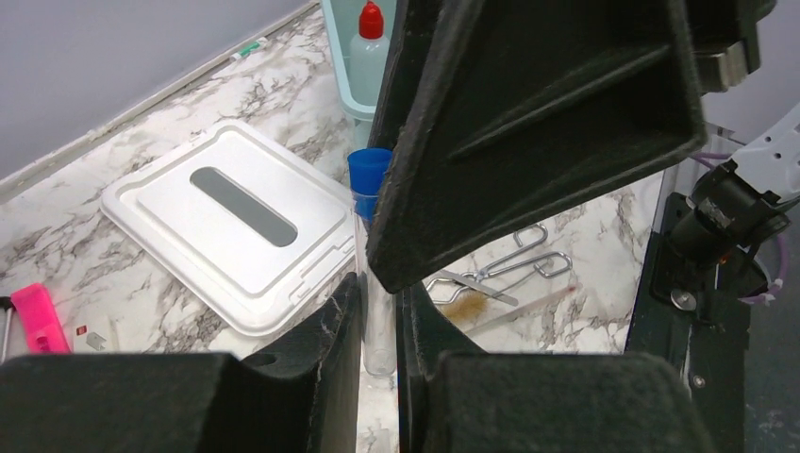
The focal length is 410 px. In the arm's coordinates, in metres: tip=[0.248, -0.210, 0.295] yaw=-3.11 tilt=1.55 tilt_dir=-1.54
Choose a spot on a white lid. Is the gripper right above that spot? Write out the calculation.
White lid: at (227, 218)
Going straight down, the gripper lands at: (383, 283)
Error right in the image ≈ -0.179 m
Error up in the image ≈ 0.234 m
Image right, in the arm's axes = (cos(yaw), sin(yaw)) = (cos(-3.11), sin(-3.11)) = (-1.000, -0.032)
Image up, in the arm's axes = (-sin(yaw), cos(yaw)) = (0.032, -1.000)
Move = error right · image right + error up · image up = -0.179 · (-1.000, -0.032) + 0.234 · (0.032, -1.000) = (0.186, -0.228) m
Target = tip + move = (0.248, -0.210) + (0.186, -0.228) = (0.434, -0.438) m
Distance to move = √(0.186² + (-0.228)²) = 0.294 m
Lined up (within 0.02 m)? 0.294 ≥ 0.02, so no
